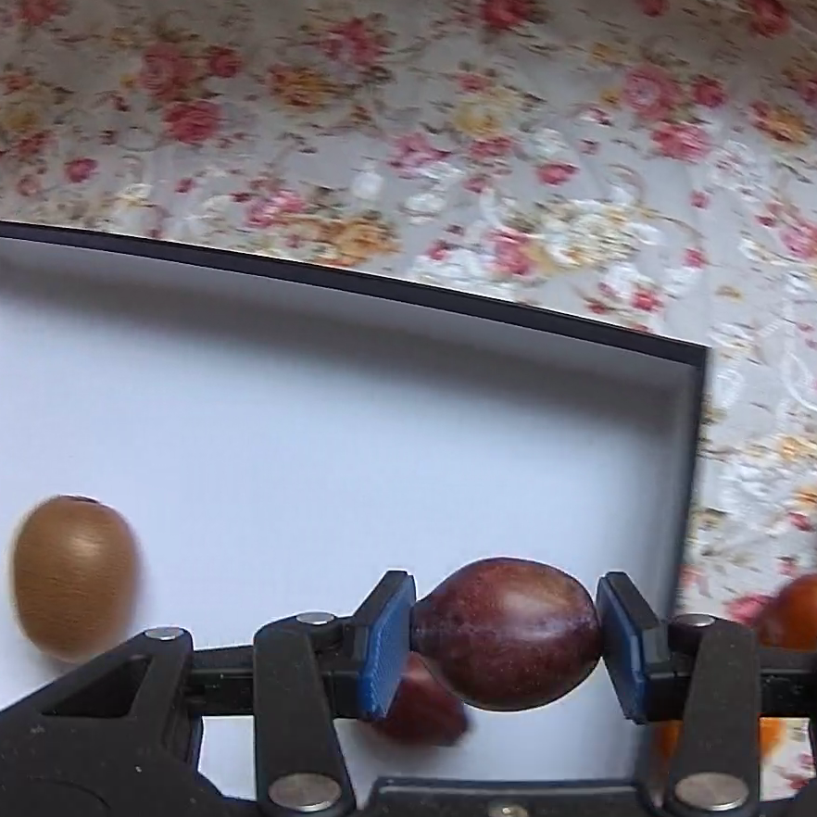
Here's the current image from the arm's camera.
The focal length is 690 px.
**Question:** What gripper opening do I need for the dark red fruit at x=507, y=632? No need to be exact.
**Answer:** 33 mm.

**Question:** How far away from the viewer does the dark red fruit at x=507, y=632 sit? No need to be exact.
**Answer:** 124 mm.

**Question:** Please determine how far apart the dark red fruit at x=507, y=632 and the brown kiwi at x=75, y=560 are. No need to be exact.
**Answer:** 157 mm.

